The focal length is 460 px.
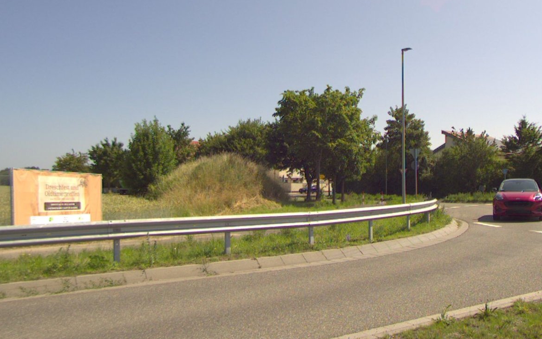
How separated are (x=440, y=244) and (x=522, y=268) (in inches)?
110

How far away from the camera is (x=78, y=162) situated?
7200cm

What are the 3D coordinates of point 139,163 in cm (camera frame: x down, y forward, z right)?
(-51, 4251, -1198)

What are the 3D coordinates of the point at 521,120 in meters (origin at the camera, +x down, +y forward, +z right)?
(-4.75, 45.21, 25.36)

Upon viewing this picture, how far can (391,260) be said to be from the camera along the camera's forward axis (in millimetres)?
8351

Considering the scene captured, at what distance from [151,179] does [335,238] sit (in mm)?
35729

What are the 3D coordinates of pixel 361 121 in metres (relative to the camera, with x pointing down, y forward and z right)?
(-3.34, 32.74, 6.55)

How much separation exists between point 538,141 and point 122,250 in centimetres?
4595

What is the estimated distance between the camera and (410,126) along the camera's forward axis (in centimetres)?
5444

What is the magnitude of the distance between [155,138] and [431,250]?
122 ft

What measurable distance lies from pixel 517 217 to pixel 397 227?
19.8ft

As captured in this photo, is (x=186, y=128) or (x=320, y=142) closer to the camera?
(x=320, y=142)

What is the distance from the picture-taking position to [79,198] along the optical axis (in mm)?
15040

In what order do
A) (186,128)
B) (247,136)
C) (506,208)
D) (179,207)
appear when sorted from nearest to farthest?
(506,208)
(179,207)
(247,136)
(186,128)

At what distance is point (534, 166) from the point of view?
147 feet

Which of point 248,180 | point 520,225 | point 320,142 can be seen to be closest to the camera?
point 520,225

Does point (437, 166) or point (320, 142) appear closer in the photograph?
point (320, 142)

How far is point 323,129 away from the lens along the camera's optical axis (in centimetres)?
2975

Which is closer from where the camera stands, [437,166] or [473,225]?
[473,225]

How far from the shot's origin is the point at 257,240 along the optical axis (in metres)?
11.2

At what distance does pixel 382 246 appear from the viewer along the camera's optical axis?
1013 cm

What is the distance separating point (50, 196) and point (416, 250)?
10.6 m

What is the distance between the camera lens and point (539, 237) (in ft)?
35.8
